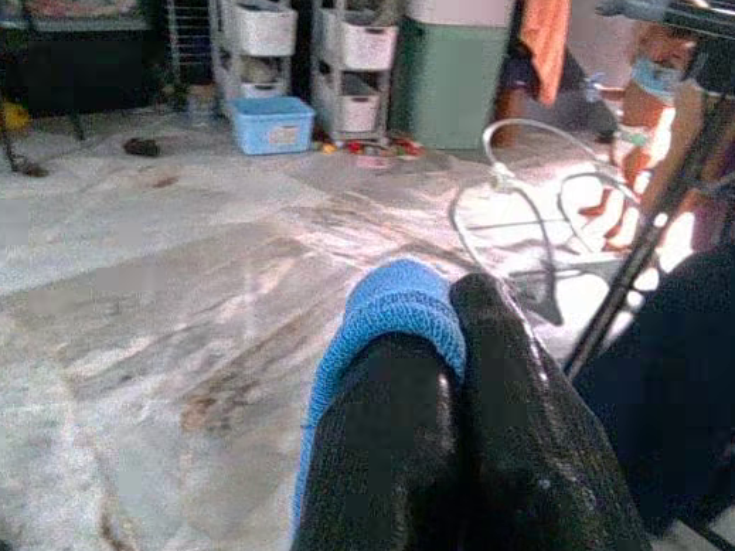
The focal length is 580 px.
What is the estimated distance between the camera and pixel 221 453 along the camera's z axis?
1.034 metres

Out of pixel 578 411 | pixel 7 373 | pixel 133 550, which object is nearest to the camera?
pixel 578 411

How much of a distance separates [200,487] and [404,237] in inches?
39.77

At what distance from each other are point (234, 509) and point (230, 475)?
0.068 meters

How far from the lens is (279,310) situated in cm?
140.0

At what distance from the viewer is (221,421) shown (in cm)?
109.6

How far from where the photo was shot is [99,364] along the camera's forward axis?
1.191 metres

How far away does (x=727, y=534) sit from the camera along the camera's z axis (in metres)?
0.991

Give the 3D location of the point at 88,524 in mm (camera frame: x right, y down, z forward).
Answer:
(-433, 388, 903)

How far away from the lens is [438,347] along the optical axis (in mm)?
68

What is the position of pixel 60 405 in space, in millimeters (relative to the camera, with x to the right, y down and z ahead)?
(-573, 244, 1091)

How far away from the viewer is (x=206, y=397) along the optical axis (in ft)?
3.754

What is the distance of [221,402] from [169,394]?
10.4 cm

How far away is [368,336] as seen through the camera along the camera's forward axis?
0.070m

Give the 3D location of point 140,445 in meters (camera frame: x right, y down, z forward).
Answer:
(-0.402, 0.303, 1.034)

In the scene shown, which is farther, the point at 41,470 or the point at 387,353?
the point at 41,470

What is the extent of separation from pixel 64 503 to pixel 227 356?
1.356ft

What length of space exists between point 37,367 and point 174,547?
0.516 metres

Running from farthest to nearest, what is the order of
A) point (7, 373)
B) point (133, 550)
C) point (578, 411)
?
point (7, 373)
point (133, 550)
point (578, 411)

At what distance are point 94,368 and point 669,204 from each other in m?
1.128

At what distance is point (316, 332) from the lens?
1347 millimetres

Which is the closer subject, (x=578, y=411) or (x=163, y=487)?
(x=578, y=411)
